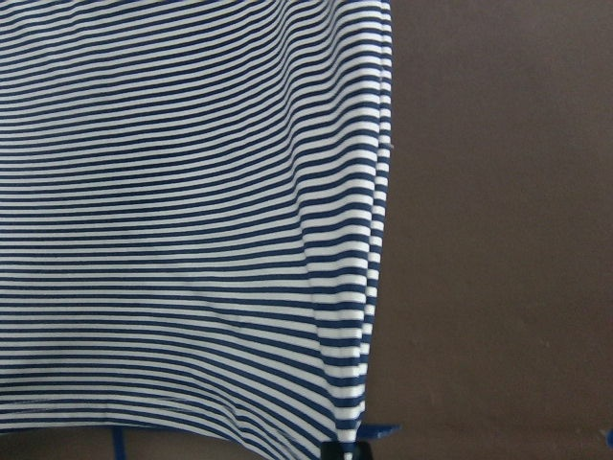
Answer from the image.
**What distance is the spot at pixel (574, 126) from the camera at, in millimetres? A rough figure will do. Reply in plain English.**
In camera coordinates, the spot at pixel (574, 126) has a depth of 248 mm.

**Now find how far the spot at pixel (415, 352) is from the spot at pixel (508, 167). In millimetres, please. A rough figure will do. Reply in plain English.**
From the spot at pixel (508, 167) to the spot at pixel (415, 352) it is 124 mm.

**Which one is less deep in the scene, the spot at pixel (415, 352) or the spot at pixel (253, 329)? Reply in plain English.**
Of the spot at pixel (415, 352) and the spot at pixel (253, 329), the one in front from the camera's view is the spot at pixel (253, 329).

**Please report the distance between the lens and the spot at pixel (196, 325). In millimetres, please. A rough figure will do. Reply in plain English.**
As far as I can tell, the spot at pixel (196, 325) is 263 mm from the camera.

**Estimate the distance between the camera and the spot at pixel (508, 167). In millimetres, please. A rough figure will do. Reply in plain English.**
In this image, the depth of the spot at pixel (508, 167) is roughly 258 mm.

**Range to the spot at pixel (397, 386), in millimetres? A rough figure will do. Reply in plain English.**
The z-distance from the camera to the spot at pixel (397, 386) is 278 mm.

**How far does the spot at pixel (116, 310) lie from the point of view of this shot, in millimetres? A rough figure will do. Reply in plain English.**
The spot at pixel (116, 310) is at a depth of 280 mm.

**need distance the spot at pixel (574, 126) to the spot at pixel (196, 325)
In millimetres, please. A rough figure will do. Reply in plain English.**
The spot at pixel (574, 126) and the spot at pixel (196, 325) sit about 244 mm from each other.

